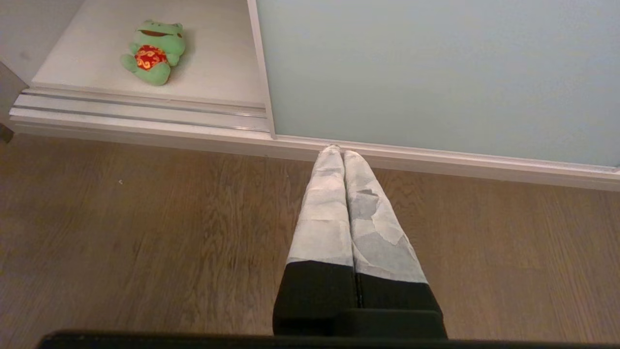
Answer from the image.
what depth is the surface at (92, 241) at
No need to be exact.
0.67 metres

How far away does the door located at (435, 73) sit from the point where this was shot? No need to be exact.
0.51 metres

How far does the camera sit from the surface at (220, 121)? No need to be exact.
0.74 metres

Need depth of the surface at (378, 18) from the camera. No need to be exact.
0.43 metres

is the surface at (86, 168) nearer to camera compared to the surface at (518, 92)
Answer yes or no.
no

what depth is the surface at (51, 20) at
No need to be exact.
0.79 metres

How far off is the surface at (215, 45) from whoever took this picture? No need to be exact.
0.82 metres

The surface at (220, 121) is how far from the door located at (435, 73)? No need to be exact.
0.48 metres

